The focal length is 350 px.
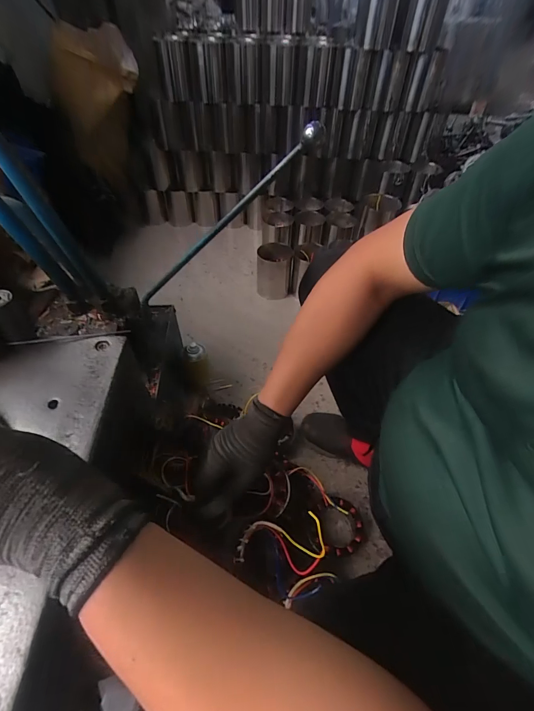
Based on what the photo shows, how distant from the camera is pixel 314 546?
27.58 inches

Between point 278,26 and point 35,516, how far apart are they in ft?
5.890

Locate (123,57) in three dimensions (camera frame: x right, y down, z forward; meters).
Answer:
(-0.607, -1.262, 1.488)

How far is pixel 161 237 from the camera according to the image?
1570 millimetres

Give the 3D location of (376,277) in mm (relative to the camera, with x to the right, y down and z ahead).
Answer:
(131, -94, 420)

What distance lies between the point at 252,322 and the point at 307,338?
2.372 feet

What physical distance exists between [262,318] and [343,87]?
85.8 cm

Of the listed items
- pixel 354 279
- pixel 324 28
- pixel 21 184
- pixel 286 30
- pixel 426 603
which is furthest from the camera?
pixel 324 28

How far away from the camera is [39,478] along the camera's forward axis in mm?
182

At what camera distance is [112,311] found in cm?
65.3

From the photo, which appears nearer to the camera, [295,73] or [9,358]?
[9,358]

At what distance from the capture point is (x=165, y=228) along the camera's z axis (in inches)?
62.27

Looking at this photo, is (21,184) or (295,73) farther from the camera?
(295,73)

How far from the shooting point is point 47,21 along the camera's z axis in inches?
56.33

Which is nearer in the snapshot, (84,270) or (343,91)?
(84,270)

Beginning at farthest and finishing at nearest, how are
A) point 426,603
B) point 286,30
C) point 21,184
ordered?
point 286,30 > point 21,184 > point 426,603

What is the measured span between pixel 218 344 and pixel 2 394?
0.687 meters

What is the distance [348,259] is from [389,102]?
1.147 meters

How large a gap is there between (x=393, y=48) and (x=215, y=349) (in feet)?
3.676

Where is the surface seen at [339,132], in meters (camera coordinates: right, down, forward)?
(0.270, -0.826, 1.302)

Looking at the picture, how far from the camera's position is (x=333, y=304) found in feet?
1.478

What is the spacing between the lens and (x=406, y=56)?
1126 mm

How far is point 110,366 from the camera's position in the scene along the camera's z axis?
1.545 ft
